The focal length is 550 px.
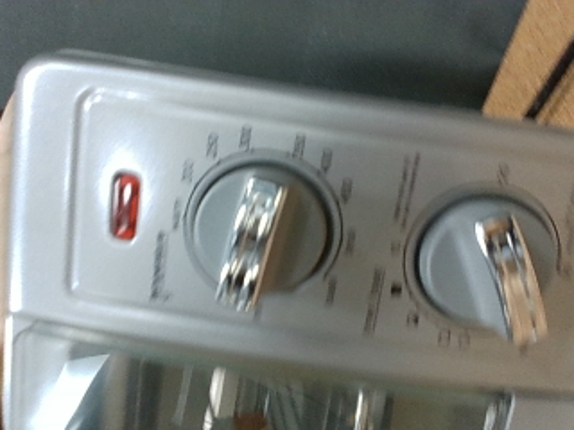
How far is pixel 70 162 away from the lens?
15.3 centimetres

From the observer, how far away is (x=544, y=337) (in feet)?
0.52

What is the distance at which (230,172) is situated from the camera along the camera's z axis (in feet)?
0.48

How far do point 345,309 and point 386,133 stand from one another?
0.164 feet

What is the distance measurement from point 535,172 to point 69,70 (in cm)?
12.8

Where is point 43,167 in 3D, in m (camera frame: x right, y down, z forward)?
(-0.071, -0.013, 0.155)

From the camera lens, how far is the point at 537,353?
160 mm

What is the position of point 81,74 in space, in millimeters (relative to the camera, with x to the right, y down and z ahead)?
(-58, -37, 148)

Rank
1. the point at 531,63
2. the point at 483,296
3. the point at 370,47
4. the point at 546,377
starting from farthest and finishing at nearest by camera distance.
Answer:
the point at 370,47, the point at 531,63, the point at 546,377, the point at 483,296

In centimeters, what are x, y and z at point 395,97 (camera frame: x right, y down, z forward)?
(7.2, -8.4, 39.8)

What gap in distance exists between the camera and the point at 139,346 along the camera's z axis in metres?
0.16

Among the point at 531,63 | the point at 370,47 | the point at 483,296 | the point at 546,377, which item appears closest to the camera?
the point at 483,296

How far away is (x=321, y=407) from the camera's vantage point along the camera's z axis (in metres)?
0.17

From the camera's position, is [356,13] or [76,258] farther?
[356,13]

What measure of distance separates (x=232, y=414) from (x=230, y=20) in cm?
28.5

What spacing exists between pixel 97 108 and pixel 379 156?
0.251ft

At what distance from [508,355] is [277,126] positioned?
93 mm

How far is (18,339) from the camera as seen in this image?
0.556 ft

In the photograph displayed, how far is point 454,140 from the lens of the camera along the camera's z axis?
14.4cm

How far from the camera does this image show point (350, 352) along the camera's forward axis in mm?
158

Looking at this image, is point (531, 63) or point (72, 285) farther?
point (531, 63)

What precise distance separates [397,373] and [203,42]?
0.29 metres
